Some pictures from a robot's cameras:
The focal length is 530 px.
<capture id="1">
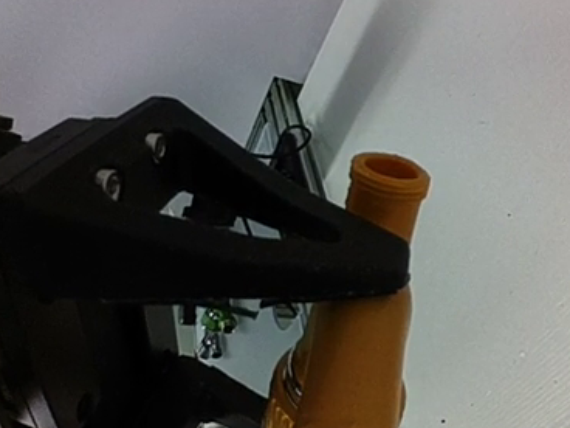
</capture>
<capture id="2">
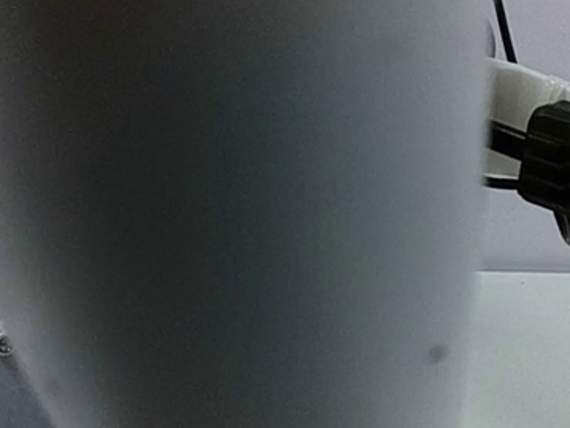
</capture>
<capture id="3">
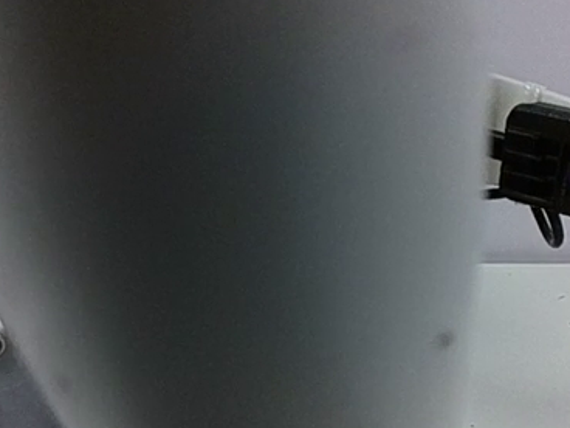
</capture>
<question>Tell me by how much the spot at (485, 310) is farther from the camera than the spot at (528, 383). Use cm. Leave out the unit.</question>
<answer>13.6</answer>
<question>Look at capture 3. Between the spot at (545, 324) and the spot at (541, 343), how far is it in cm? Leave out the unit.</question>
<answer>4.4</answer>
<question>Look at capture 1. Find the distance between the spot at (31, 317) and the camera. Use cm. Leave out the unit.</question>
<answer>10.8</answer>
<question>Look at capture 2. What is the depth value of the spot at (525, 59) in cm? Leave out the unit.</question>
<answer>69.5</answer>
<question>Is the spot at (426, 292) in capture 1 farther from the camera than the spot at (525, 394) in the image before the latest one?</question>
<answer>No</answer>
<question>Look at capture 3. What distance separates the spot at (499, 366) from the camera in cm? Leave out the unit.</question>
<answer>65.3</answer>
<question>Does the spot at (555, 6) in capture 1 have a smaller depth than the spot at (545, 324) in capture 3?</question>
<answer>Yes</answer>
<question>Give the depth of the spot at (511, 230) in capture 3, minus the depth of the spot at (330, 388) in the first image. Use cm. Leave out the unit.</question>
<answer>74.9</answer>
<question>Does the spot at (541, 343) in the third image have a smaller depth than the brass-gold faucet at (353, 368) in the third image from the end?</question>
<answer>No</answer>
